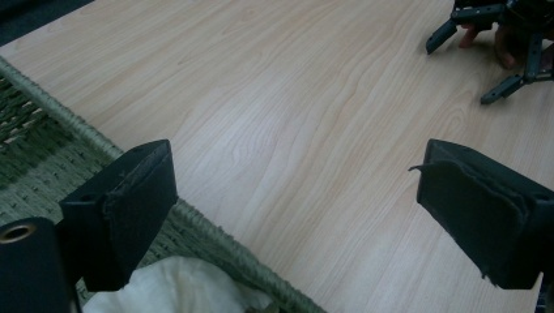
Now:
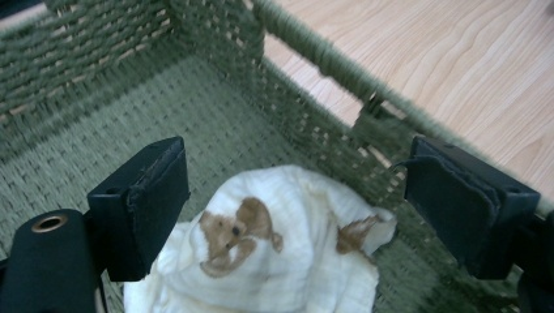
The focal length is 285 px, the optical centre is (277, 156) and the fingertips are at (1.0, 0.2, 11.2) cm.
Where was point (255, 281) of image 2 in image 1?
out of view
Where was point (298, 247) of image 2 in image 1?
out of view
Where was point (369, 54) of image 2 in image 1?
[258, 112]
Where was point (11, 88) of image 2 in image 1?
out of view
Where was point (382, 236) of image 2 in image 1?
out of view
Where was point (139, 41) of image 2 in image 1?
[7, 135]
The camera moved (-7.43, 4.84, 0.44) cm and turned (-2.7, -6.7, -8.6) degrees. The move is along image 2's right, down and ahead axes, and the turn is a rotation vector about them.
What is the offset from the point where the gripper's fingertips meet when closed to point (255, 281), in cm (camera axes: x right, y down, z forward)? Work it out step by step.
In image 1: out of view, so can't triangulate
Depth ≈ 17.1 cm
Right of the camera = (x - centre x) · depth / focal length = (255 - 277) · 17.1 / 285 = -1.3 cm
Down from the camera = (y - centre y) · depth / focal length = (281 - 156) · 17.1 / 285 = 7.5 cm
From the fingertips = (right, down, depth) - fingertips = (-1.3, 7.5, 17.1) - (1.0, 0.2, 11.2) = (-2.3, 7.3, 5.9) cm
Would the fingertips close on that exact spot? no
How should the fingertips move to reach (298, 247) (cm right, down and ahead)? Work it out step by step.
In image 1: out of view, so can't triangulate
Depth ≈ 17.9 cm
Right of the camera = (x - centre x) · depth / focal length = (298 - 277) · 17.9 / 285 = 1.3 cm
Down from the camera = (y - centre y) · depth / focal length = (247 - 156) · 17.9 / 285 = 5.7 cm
From the fingertips = (right, down, depth) - fingertips = (1.3, 5.7, 17.9) - (1.0, 0.2, 11.2) = (0.3, 5.5, 6.7) cm
Would the fingertips close on that exact spot? no
